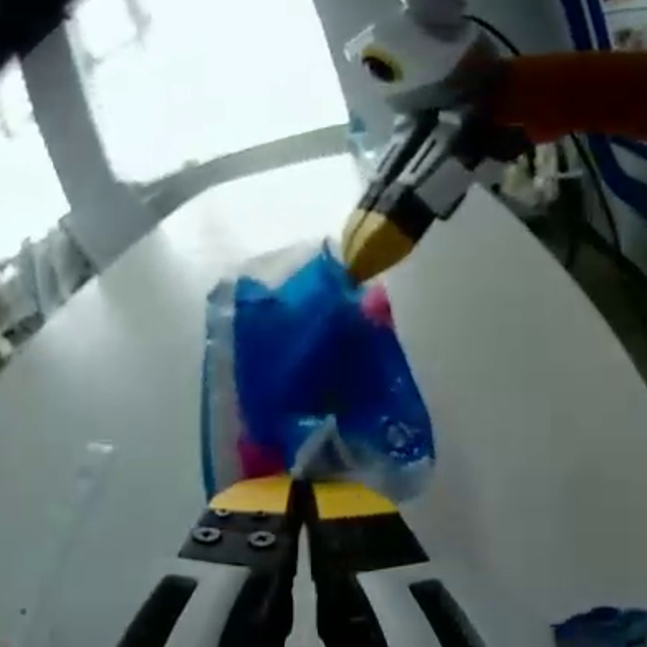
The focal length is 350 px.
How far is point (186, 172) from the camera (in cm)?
213.4
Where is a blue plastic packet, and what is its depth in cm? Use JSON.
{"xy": [311, 394], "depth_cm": 14.1}
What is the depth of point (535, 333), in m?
0.316
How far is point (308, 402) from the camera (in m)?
0.139
